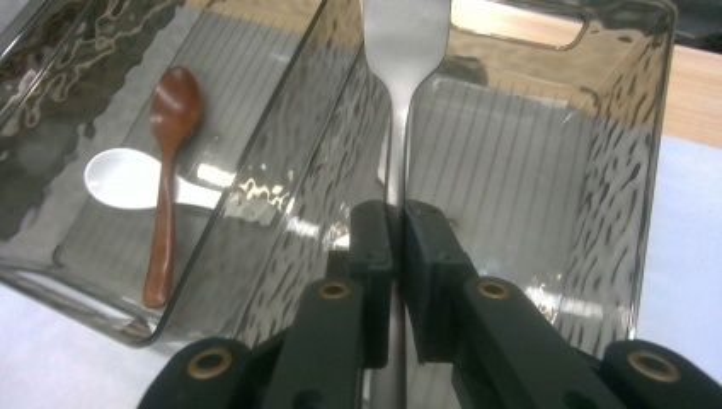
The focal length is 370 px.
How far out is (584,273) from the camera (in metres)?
0.20

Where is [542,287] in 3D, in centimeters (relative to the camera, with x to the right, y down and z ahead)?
(11.0, 5.0, 22.4)

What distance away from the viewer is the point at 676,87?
0.25 m

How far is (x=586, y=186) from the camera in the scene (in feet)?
0.77

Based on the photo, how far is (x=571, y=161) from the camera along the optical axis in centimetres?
24.7

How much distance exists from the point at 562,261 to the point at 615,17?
0.15m

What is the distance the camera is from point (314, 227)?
251 millimetres

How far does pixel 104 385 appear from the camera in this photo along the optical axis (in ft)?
0.77

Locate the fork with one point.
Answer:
(395,103)

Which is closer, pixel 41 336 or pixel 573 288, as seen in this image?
pixel 573 288

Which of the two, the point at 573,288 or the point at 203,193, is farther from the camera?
the point at 203,193

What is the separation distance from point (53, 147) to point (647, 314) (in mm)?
419

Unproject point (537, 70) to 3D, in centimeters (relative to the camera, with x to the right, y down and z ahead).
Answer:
(12.4, -9.4, 25.9)

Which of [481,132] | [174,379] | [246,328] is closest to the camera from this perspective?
[174,379]

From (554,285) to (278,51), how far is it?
26.5 cm

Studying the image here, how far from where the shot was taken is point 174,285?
9.32 inches

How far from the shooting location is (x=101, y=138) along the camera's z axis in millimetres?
292

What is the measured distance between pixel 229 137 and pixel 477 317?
258 mm
